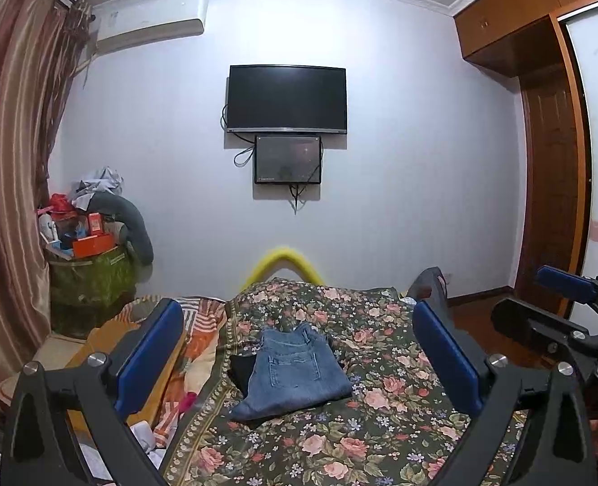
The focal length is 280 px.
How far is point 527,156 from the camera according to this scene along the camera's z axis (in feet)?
5.425

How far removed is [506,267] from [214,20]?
3082mm

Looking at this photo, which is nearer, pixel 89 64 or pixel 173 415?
pixel 173 415

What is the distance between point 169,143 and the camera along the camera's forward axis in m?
1.505

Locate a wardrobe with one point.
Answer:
(554, 184)

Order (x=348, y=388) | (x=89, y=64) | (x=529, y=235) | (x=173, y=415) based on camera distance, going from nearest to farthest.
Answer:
(x=348, y=388), (x=173, y=415), (x=89, y=64), (x=529, y=235)

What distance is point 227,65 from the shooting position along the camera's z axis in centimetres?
143.0

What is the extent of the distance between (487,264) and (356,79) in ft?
5.927

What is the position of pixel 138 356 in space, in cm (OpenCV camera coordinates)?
(-5.6, 4.1, 7.9)

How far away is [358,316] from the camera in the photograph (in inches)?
34.98

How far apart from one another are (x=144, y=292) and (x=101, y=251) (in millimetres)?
555

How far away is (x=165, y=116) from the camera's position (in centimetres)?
146.3

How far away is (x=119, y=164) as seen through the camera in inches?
58.42

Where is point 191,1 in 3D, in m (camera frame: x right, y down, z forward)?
(-0.706, -1.550, 1.167)

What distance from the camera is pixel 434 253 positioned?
6.106 feet

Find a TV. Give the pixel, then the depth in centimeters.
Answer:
[287,98], 146.5 centimeters

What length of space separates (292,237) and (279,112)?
76.1cm

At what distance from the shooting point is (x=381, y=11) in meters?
1.413

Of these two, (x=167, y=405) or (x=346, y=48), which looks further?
(x=346, y=48)

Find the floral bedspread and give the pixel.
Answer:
[333,459]
